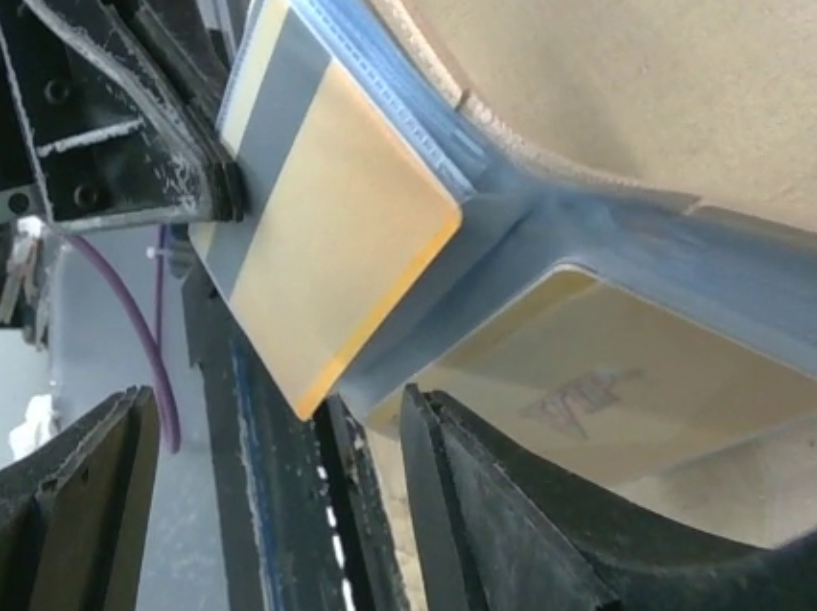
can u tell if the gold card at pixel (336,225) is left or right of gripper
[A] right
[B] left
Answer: [A] right
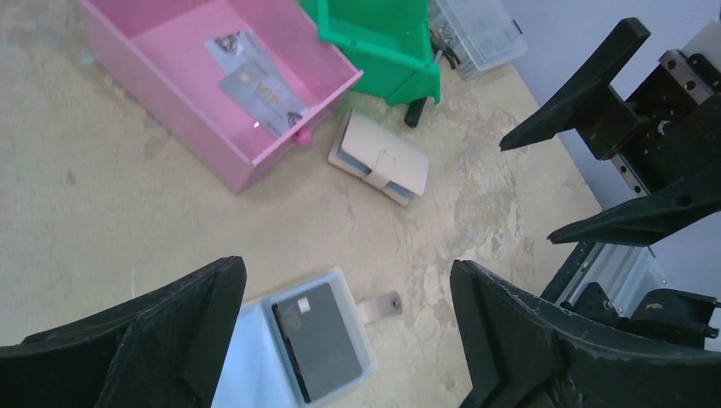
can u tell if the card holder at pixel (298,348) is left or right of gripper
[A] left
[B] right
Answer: [A] left
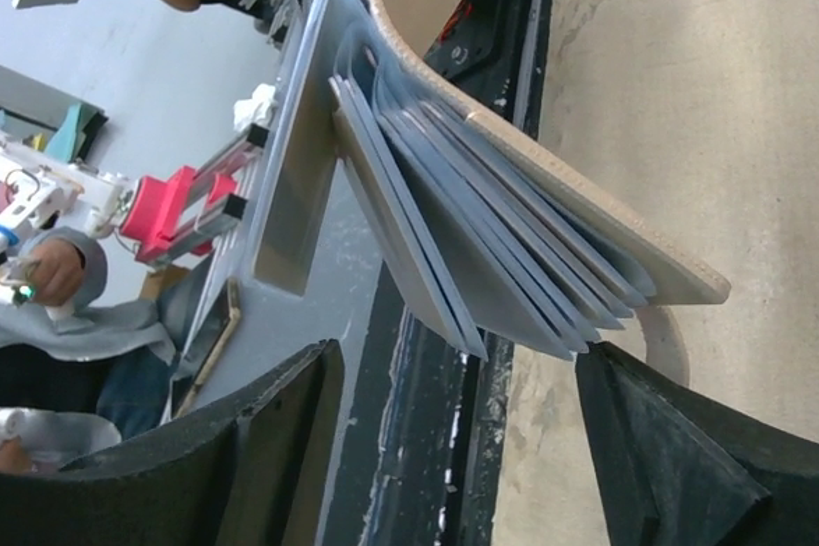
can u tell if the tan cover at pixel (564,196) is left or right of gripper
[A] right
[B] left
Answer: [A] right
